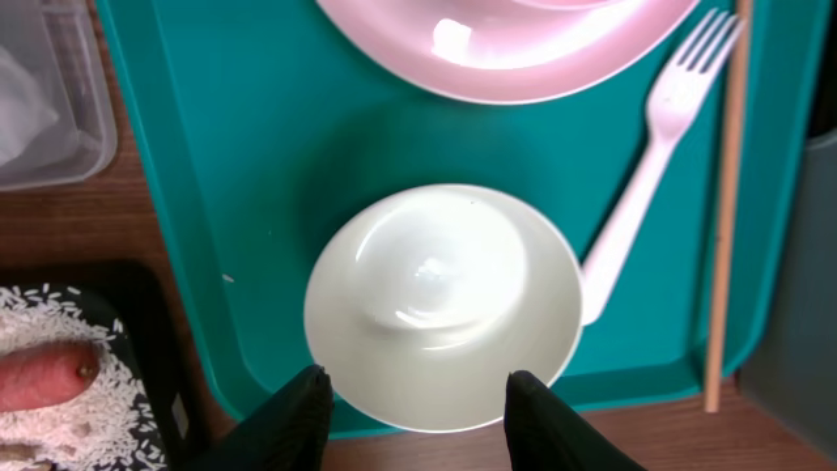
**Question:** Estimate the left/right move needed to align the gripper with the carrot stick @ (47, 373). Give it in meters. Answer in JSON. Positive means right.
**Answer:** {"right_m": -0.175}

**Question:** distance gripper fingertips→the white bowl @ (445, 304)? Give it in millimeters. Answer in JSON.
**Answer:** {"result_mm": 123}

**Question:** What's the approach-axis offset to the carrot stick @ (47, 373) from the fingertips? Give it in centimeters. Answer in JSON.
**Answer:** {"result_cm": 7.9}

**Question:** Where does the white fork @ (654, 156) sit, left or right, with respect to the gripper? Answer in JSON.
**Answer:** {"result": "right"}

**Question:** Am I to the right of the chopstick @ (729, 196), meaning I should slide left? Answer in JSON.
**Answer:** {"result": false}

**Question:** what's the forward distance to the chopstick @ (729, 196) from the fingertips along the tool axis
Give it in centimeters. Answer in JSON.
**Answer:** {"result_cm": 12.2}

